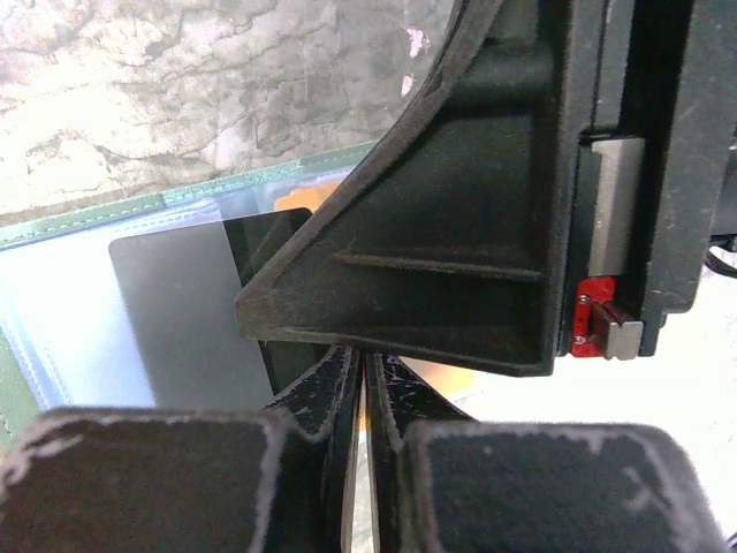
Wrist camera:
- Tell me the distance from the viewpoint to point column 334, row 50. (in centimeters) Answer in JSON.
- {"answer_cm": 14.8}
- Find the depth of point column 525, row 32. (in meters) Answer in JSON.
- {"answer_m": 0.080}
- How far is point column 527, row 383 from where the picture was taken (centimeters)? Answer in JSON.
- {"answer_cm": 20.0}
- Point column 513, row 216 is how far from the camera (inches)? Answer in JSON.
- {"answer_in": 3.7}
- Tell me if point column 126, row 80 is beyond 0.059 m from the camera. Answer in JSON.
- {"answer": true}
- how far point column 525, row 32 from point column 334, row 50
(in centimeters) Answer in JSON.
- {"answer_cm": 8.5}
